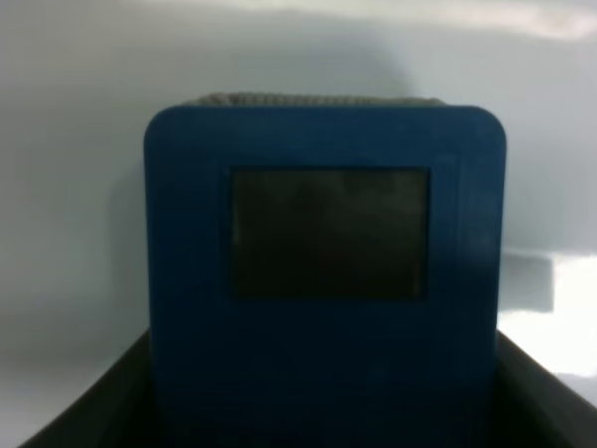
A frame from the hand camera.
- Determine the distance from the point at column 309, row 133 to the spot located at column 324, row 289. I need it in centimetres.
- 2.5 centimetres.
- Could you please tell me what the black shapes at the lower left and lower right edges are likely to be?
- They are most likely the fingers or jaws of the gripper.
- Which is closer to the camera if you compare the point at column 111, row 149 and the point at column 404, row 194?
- The point at column 404, row 194.
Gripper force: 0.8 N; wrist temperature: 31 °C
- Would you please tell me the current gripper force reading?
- The gripper force reading is 0.8 N.
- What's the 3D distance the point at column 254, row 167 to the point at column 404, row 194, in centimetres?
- 2.5 centimetres.
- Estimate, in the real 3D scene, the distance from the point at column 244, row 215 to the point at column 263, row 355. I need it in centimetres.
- 2.4 centimetres.
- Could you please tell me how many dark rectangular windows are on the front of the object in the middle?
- There is one dark rectangular window on it.
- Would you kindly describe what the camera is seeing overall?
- A dark blue, boxy object with rounded corners fills much of the view, with a dark rectangular panel on its face. Behind it is a blurry, pale grey surface with some bright reflections. Black shapes, which may be parts of the gripper, are visible at the lower left and lower right.
